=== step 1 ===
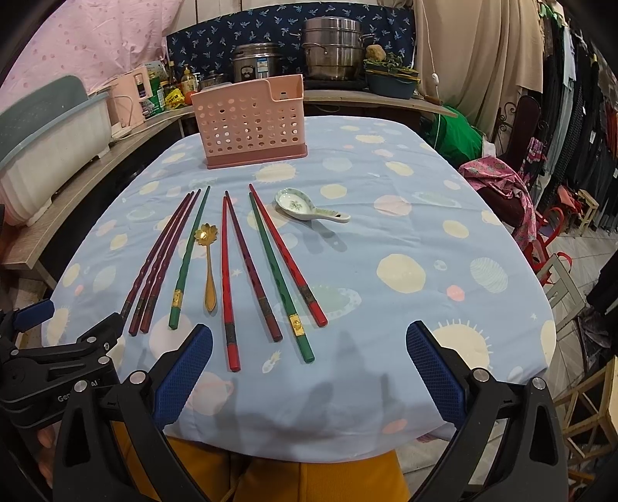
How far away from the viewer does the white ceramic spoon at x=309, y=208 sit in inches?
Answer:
About 11.0 inches
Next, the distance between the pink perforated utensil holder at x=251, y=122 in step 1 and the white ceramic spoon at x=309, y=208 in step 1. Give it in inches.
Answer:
About 7.6 inches
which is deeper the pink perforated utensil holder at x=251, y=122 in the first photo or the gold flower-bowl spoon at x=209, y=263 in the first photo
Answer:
The pink perforated utensil holder
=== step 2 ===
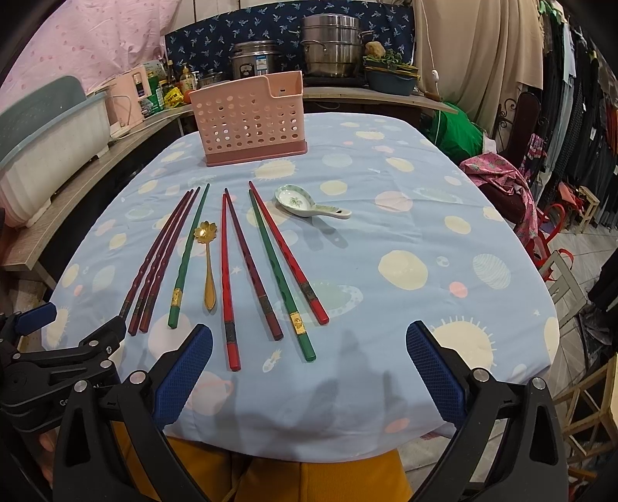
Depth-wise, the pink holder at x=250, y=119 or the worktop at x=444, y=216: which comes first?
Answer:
The worktop
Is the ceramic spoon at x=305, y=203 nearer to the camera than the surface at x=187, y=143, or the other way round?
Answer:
The ceramic spoon at x=305, y=203
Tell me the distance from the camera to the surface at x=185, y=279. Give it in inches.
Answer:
About 8.4 inches
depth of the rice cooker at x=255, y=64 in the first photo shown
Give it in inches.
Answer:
About 31.5 inches
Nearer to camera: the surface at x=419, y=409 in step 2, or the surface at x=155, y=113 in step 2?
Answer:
The surface at x=419, y=409 in step 2
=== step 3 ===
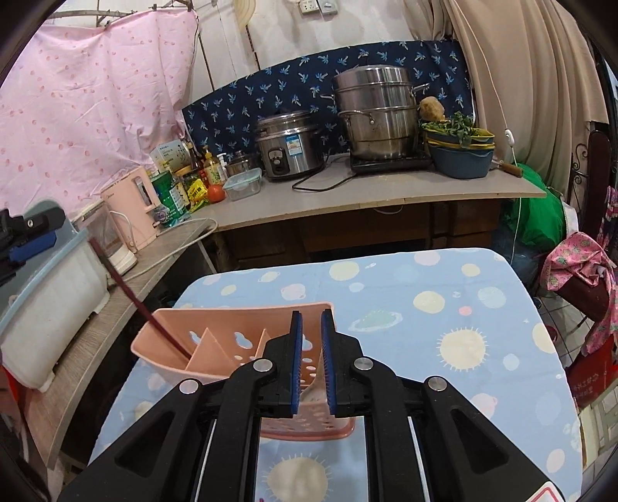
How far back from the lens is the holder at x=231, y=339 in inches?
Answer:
About 8.2 inches
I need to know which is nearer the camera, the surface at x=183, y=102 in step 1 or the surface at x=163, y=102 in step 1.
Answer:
The surface at x=163, y=102 in step 1
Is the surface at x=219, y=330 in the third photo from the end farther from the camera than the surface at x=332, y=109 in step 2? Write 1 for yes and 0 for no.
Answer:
0
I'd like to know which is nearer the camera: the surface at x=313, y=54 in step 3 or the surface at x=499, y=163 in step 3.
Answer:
The surface at x=499, y=163 in step 3
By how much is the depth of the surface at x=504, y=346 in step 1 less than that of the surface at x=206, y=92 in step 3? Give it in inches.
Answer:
33.6 inches
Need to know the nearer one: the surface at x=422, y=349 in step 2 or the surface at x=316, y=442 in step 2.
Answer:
The surface at x=422, y=349 in step 2
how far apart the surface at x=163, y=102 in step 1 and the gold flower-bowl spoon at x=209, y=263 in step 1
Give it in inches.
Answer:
About 40.5 inches
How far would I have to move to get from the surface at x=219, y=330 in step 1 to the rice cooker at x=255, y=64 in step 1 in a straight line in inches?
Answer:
About 45.1 inches
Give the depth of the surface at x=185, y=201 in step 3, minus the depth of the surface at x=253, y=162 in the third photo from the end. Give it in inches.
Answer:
20.1 inches
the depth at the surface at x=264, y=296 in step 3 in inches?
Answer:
About 16.7 inches
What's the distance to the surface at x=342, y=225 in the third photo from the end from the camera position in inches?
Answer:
About 10.3 inches
